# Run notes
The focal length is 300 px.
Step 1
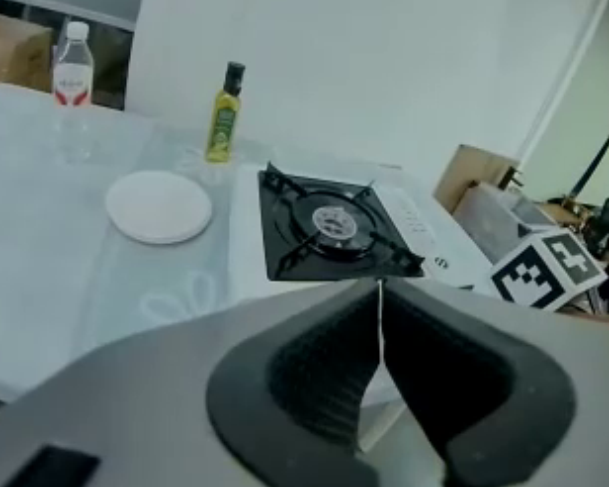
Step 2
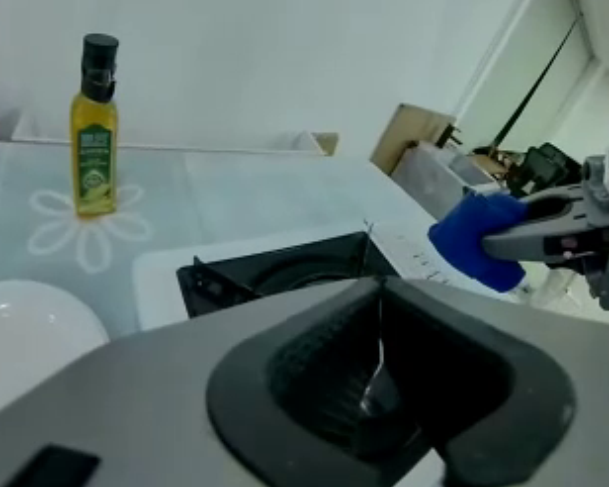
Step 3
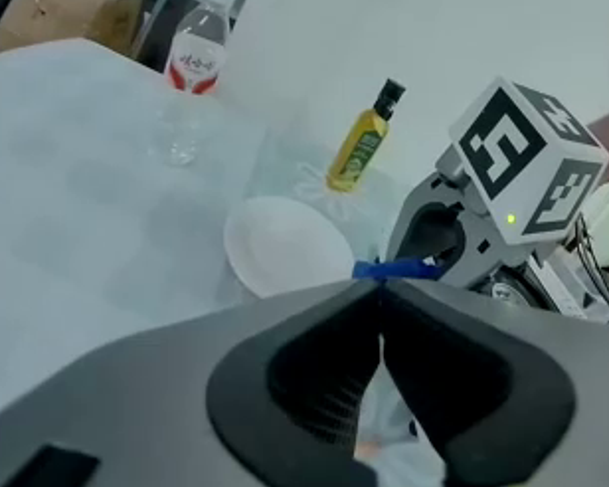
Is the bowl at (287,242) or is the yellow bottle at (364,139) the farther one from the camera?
yellow bottle
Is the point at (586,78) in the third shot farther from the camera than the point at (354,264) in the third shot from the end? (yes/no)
yes
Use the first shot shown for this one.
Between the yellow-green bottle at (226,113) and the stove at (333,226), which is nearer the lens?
stove
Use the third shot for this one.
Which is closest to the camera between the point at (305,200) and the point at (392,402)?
point at (392,402)
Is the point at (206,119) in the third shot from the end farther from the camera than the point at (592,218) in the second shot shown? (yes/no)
yes
